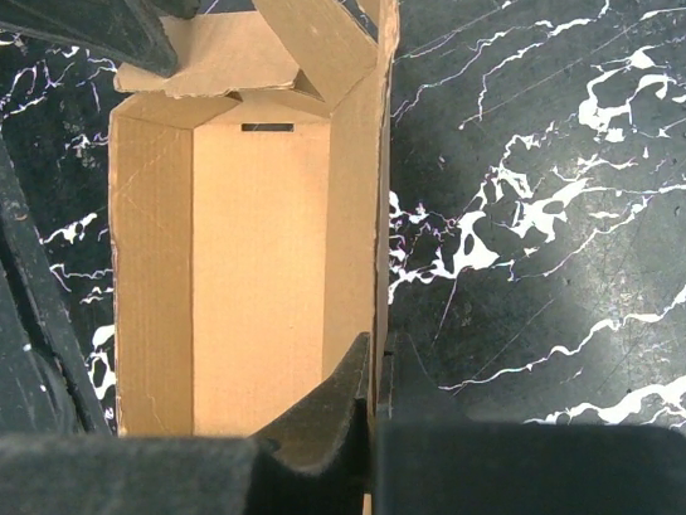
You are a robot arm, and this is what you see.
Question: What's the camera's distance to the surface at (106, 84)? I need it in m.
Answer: 0.331

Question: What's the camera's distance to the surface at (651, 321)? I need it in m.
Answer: 0.230

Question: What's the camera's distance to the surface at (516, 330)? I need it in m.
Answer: 0.252

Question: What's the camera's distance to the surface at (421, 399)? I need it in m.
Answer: 0.093

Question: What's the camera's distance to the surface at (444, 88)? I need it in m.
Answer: 0.261

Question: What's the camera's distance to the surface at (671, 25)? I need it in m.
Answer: 0.224

